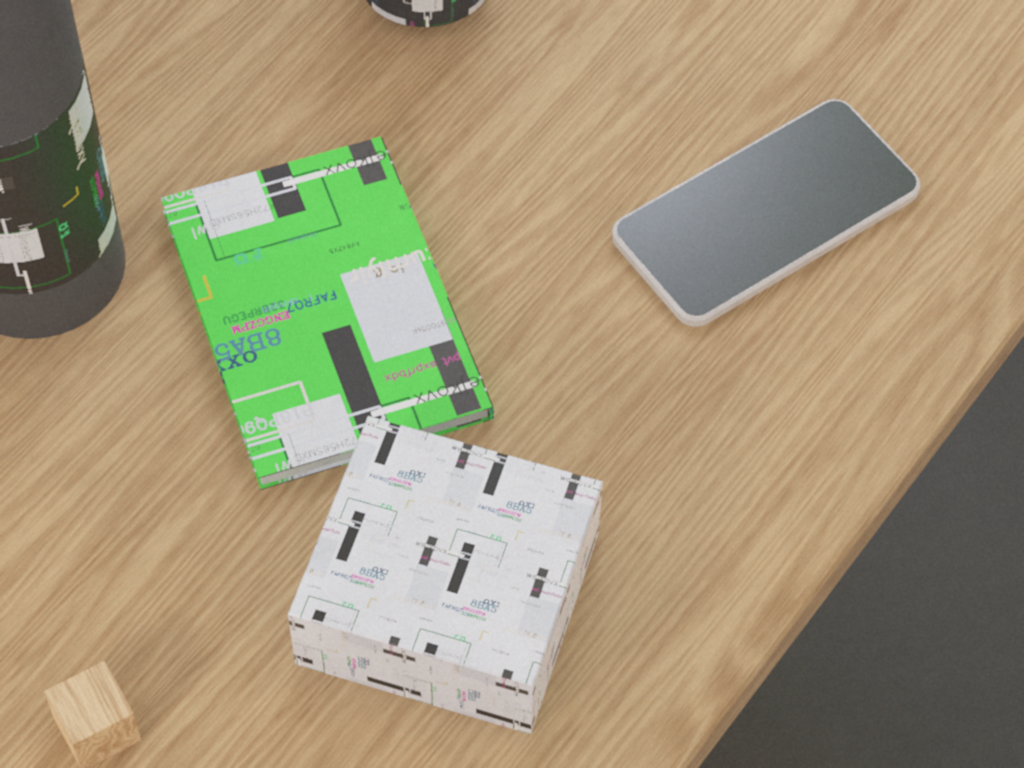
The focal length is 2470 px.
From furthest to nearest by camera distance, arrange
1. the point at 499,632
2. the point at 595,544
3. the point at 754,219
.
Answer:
the point at 754,219 → the point at 595,544 → the point at 499,632

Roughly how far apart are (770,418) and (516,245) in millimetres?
159

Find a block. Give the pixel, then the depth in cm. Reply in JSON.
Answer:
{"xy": [93, 715], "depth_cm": 108.1}

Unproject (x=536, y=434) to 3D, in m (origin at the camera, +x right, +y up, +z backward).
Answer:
(0.012, -0.024, -1.192)

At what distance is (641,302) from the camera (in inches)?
48.51

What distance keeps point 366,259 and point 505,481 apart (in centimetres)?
16.9

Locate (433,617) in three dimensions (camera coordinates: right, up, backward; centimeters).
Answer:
(-3.4, -10.2, -108.2)

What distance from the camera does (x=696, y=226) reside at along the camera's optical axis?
49.07 inches

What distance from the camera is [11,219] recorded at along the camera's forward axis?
113.1 centimetres

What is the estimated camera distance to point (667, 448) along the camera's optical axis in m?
1.189

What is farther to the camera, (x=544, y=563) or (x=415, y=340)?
(x=415, y=340)

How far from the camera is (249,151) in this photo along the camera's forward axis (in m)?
1.278

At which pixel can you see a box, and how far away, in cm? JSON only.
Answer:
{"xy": [446, 574], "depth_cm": 109.3}

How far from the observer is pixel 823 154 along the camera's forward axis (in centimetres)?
127.1

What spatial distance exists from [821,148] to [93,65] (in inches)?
15.15

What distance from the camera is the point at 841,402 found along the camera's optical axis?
3.947 ft

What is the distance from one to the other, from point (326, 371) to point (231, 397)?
0.047 metres

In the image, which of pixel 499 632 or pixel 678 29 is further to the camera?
pixel 678 29

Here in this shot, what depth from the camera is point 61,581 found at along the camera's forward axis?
3.766ft
